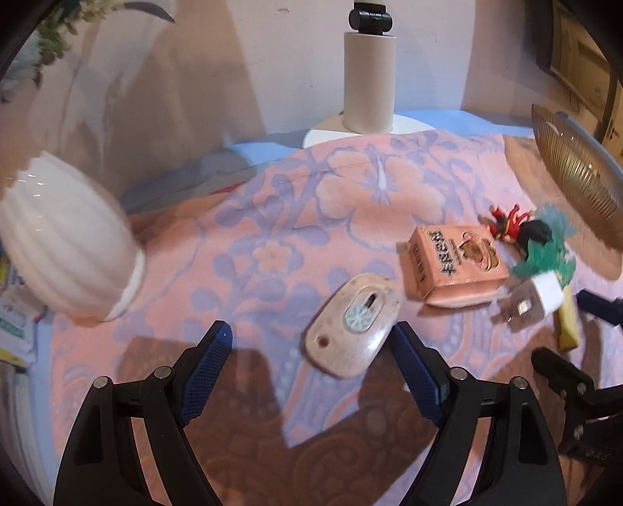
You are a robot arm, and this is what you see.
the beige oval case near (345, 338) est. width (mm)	36
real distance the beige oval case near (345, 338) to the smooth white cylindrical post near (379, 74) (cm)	19.8
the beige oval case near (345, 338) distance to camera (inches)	4.4
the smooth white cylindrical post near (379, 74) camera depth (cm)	14.7
